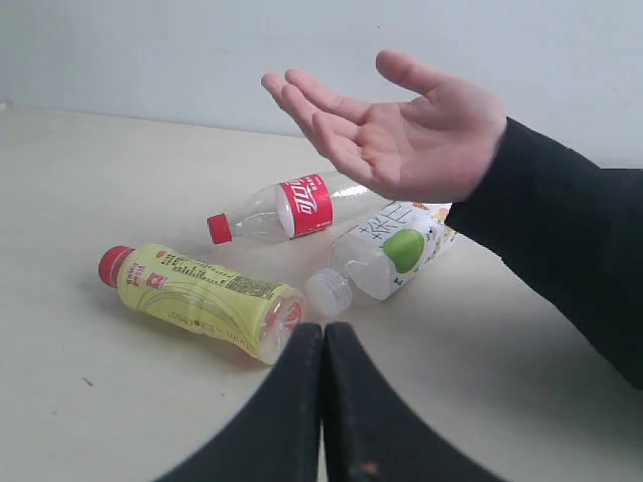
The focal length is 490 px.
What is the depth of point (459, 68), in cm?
66.9
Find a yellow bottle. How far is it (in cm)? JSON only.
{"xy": [204, 298], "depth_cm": 40.7}
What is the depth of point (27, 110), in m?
0.947
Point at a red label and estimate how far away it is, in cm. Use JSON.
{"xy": [306, 193], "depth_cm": 54.2}
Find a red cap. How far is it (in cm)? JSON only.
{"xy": [111, 263], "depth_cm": 46.4}
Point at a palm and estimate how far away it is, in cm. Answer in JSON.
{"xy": [425, 148], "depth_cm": 31.8}
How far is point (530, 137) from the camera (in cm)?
30.4
